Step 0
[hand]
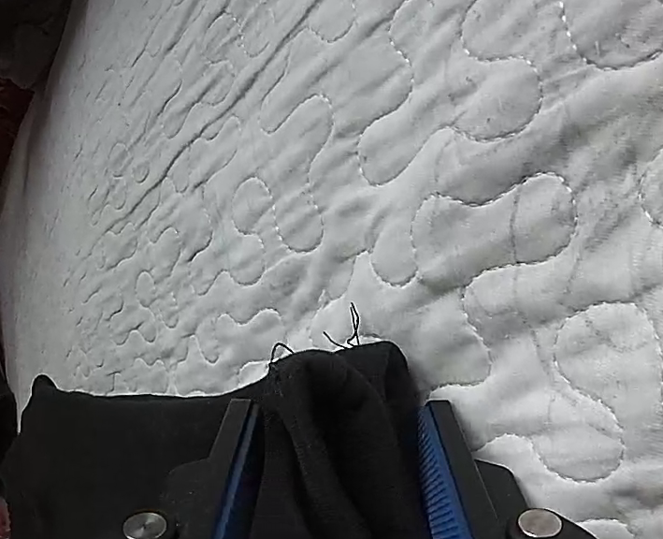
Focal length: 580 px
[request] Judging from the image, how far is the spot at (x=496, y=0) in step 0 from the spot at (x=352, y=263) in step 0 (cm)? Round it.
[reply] 7
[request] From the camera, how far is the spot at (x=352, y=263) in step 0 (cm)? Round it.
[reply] 14
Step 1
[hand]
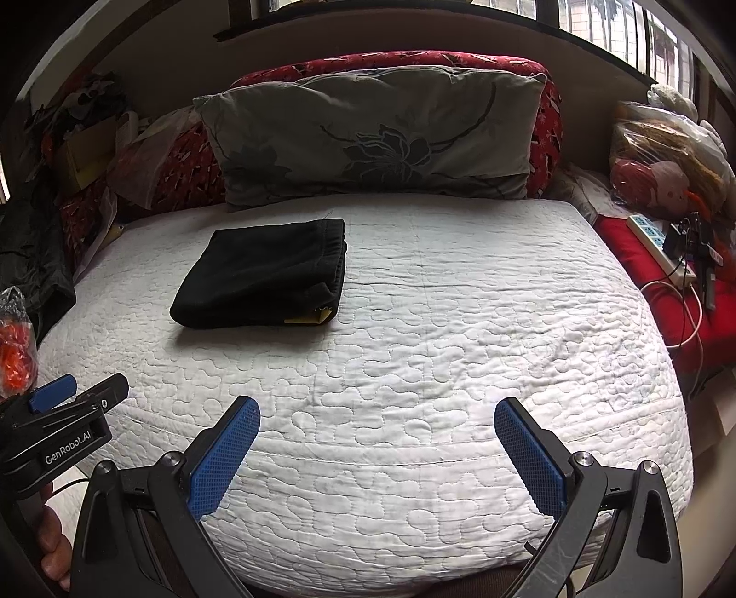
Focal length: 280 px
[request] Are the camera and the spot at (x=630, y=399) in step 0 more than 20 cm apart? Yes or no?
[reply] no
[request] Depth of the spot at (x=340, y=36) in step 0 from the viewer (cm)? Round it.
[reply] 14
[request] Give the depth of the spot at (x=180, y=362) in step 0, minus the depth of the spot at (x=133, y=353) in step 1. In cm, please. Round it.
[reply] -4
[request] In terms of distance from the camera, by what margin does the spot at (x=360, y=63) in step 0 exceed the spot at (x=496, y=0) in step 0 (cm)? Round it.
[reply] 3
